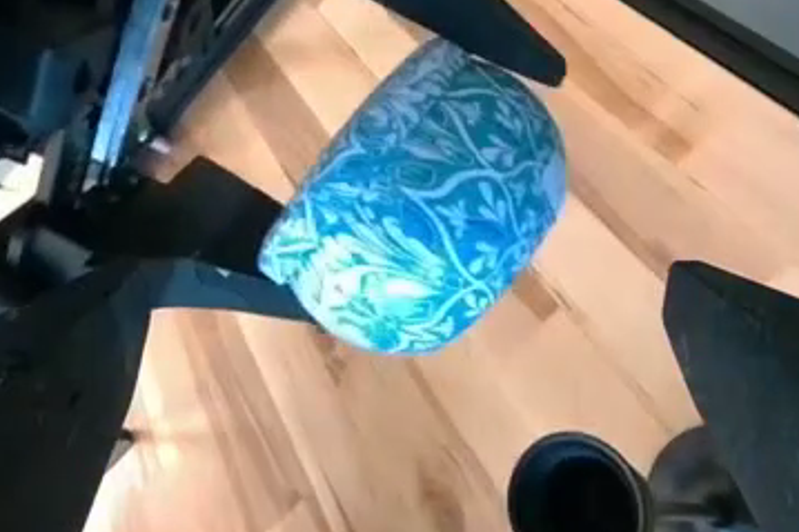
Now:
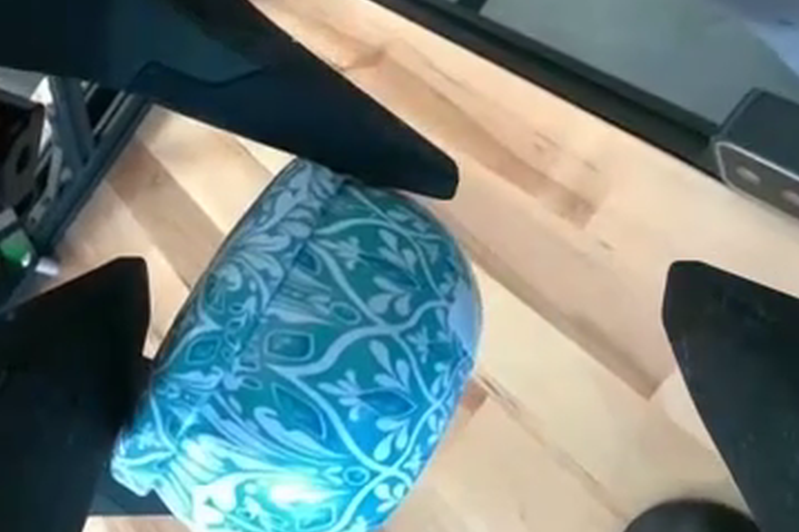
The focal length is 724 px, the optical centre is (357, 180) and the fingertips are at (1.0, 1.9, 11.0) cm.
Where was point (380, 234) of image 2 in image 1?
[497, 103]
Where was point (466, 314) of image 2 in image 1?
[556, 179]
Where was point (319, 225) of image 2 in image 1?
[450, 89]
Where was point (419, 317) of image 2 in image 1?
[520, 170]
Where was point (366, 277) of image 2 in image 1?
[482, 133]
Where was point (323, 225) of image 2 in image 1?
[453, 89]
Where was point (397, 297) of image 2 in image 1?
[504, 151]
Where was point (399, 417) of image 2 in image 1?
[492, 243]
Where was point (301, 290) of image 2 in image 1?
[431, 135]
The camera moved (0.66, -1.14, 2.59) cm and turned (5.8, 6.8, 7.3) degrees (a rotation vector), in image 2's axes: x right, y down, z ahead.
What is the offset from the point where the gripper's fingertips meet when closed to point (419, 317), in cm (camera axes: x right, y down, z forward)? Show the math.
In image 1: (520, 170)
Lens distortion: small
With the camera's turn undone = (520, 170) rotated by (-5.8, -6.8, -7.3) degrees = (434, 228)
Parallax in y = 228 - 317 = -89 px
Pixels from centre = 228 - 180 = 48 px
Depth = (focal length × move down - pixels from centre × move ahead) / parallax = (724 × (-1.14) - 48 × 2.59) / (-89) = (-825.36 - 124.32) / (-89) = -949.68 / (-89) = 10.7 cm
Right of the camera = (x - centre x) × depth / focal length = (419 - 357) × 10.7 / 724 = 0.9 cm
Down from the camera = (y - centre y) × depth / focal length = (317 - 180) × 10.7 / 724 = 2.0 cm
Offset = (right, down, depth) - fingertips = (0.9, 2.0, 10.7) - (1.0, 1.9, 11.0) = (-0.1, 0.1, -0.3) cm
Between the fingers? yes
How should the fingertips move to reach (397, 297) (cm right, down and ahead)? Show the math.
In image 1: (504, 151)
Lens distortion: small
With the camera's turn undone = (504, 151) rotated by (-5.8, -6.8, -7.3) degrees = (416, 211)
Parallax in y = 211 - 297 = -86 px
Pixels from centre = 211 - 180 = 31 px
Depth = (focal length × move down - pixels from centre × move ahead) / parallax = (724 × (-1.14) - 31 × 2.59) / (-86) = (-825.36 - 80.29) / (-86) = -905.65 / (-86) = 10.5 cm
Right of the camera = (x - centre x) × depth / focal length = (397 - 357) × 10.5 / 724 = 0.6 cm
Down from the camera = (y - centre y) × depth / focal length = (297 - 180) × 10.5 / 724 = 1.7 cm
Offset = (right, down, depth) - fingertips = (0.6, 1.7, 10.5) - (1.0, 1.9, 11.0) = (-0.4, -0.2, -0.5) cm
Between the fingers? yes
